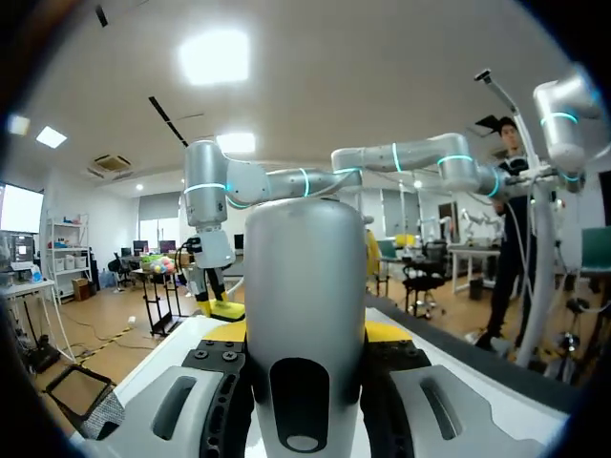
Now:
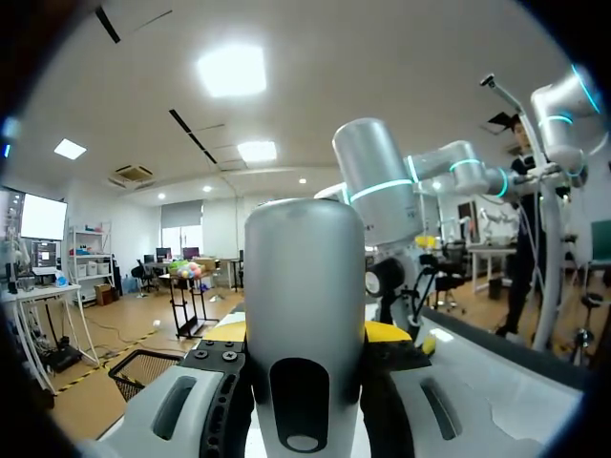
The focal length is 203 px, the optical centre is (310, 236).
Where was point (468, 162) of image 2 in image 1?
[458, 158]
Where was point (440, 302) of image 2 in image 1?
[419, 302]
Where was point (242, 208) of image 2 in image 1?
hidden
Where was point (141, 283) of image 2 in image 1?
[118, 278]
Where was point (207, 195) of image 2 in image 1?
[185, 186]
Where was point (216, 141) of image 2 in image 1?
[195, 131]
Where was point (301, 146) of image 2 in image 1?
[281, 139]
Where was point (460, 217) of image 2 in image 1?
[441, 216]
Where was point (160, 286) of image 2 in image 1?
[137, 281]
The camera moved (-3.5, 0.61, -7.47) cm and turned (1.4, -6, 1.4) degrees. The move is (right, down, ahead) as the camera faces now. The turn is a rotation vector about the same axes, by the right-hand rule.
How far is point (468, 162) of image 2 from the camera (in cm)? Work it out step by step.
Same point in image 1: (458, 158)
Lens distortion: too large to triangulate
Depth ≈ 48.0 cm
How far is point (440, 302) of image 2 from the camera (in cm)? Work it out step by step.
Same point in image 1: (419, 302)
Lens distortion: too large to triangulate
Depth ≈ 224.9 cm
